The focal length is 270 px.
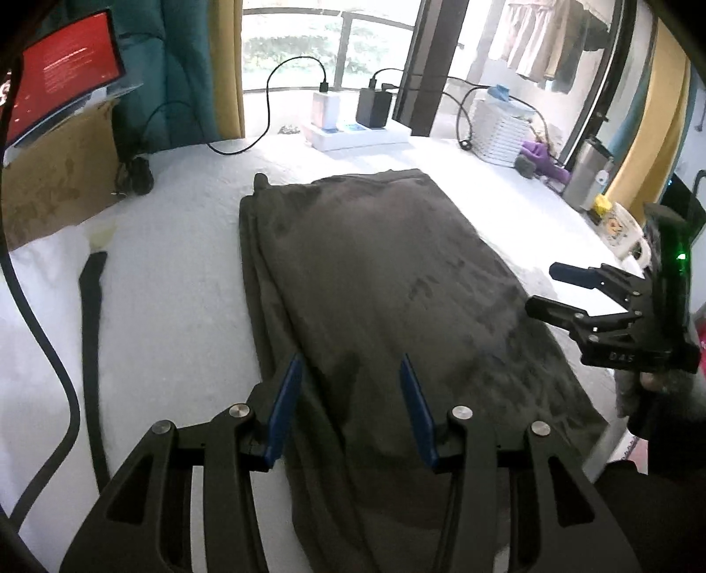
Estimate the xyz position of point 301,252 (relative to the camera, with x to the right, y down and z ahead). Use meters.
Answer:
(-0.036, -0.027, 0.192)

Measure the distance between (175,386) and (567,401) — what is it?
0.960 feet

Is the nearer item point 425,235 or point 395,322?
point 395,322

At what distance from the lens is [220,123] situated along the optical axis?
321 mm

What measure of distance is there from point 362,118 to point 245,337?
38.5 centimetres

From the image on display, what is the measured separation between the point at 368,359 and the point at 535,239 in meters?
0.313

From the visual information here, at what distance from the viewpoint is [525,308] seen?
180mm

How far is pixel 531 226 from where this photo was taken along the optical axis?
328 mm

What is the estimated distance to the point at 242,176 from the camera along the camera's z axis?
0.937ft

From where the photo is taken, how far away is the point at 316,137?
0.347 meters

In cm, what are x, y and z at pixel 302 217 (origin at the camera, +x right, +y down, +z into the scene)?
(-4.1, -6.2, 22.1)

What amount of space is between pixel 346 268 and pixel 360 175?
0.470 feet

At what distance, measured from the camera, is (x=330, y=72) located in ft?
4.712

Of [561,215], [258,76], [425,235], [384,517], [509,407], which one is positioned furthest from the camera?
[258,76]

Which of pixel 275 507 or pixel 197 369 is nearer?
pixel 275 507

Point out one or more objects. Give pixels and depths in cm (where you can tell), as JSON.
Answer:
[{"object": "dark olive-brown garment", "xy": [388, 282], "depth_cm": 19.0}, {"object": "white textured table cover", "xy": [177, 247], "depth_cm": 20.4}, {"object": "black strap", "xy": [91, 309]}]

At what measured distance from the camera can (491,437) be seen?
6.4cm

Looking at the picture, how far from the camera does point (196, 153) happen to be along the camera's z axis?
31.2 cm
